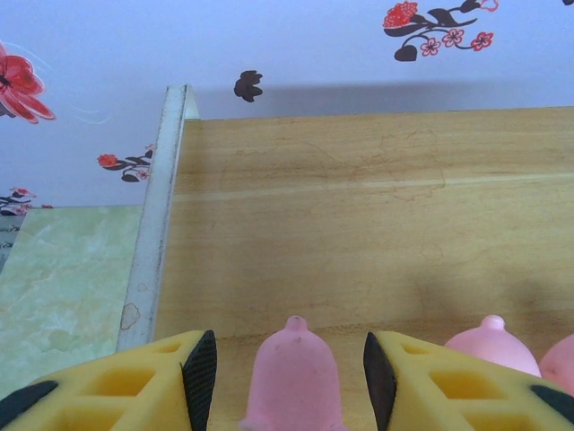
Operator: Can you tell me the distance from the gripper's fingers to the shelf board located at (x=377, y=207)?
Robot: approx. 9.6cm
